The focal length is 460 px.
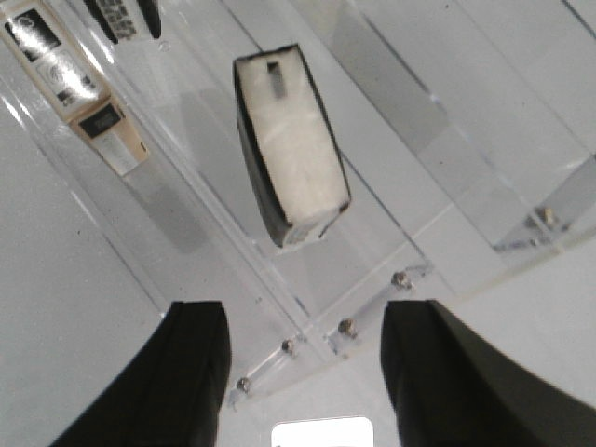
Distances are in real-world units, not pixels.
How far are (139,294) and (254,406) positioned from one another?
0.306 ft

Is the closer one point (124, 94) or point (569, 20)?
point (124, 94)

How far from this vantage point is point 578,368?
0.293 m

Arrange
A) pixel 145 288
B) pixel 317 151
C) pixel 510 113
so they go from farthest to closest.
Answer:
1. pixel 510 113
2. pixel 145 288
3. pixel 317 151

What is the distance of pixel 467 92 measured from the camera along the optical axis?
0.320 m

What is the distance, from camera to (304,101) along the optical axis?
5.57 inches

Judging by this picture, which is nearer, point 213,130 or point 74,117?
point 74,117

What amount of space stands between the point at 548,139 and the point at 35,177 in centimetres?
33.5

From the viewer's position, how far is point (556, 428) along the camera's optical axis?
0.066 meters

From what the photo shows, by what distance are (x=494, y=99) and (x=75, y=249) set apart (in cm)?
28.9

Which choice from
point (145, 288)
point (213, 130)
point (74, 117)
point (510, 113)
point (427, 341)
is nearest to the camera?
point (427, 341)

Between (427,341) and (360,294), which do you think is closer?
(427,341)

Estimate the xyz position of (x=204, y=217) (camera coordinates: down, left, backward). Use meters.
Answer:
(0.003, 0.056, -0.283)

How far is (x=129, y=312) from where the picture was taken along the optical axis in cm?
26.8

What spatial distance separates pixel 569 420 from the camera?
68 millimetres

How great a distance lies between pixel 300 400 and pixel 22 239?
18.6cm

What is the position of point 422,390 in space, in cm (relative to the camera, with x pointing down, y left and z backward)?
(3.2, -2.3, -8.2)

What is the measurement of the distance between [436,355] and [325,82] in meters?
0.246

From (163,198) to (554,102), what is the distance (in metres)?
0.277

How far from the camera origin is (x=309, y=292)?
0.921 feet

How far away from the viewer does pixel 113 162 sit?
255 mm

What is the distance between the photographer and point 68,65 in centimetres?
20.1

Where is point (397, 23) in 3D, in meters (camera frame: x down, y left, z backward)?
(-0.133, -0.072, -0.324)
